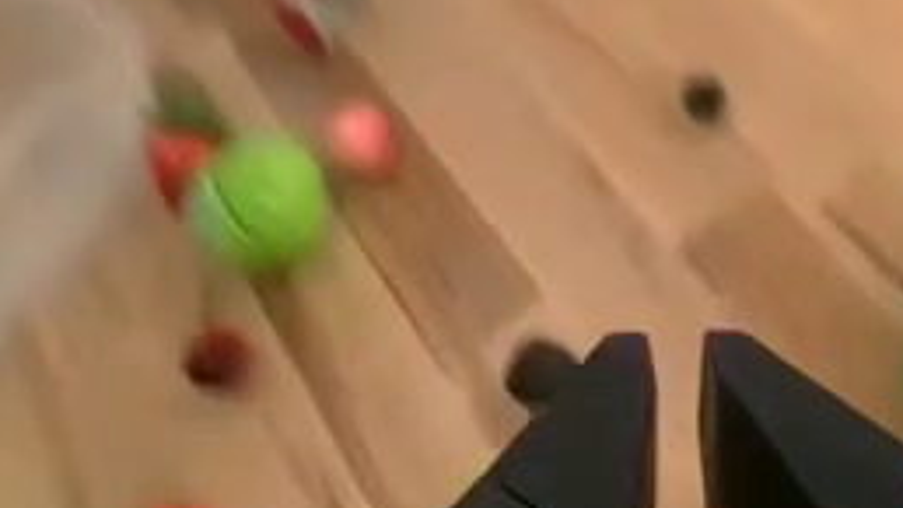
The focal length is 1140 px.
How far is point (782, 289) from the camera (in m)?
0.362
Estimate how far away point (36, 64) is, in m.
0.550
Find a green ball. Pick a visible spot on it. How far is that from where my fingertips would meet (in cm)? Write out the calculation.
Where the fingertips would meet: at (686, 381), depth ~ 10.9 cm
Green ball: at (257, 197), depth ~ 41.1 cm
Forward = object depth - fingertip depth = 41.1 - 10.9 = 30.2 cm
Right of the fingertips ~ -12.6 cm
Down from the fingertips ~ -1.5 cm
Straight-line distance = sqrt(forward**2 + right**2 + down**2) = sqrt(30.2**2 + (-12.6)**2 + (-1.5)**2) = 32.8 cm
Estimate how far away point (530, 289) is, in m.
0.393
